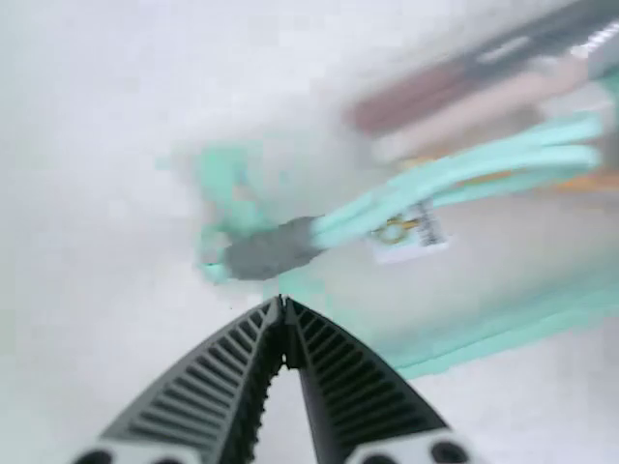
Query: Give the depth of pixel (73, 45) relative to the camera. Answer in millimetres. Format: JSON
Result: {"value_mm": 162}
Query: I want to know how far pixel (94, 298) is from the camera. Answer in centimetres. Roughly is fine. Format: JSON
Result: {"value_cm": 21}
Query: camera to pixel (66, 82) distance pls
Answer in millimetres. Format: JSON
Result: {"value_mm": 167}
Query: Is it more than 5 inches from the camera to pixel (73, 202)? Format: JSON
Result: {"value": true}
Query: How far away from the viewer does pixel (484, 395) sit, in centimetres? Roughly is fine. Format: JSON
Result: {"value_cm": 23}
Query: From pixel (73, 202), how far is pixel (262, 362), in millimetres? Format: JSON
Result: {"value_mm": 131}
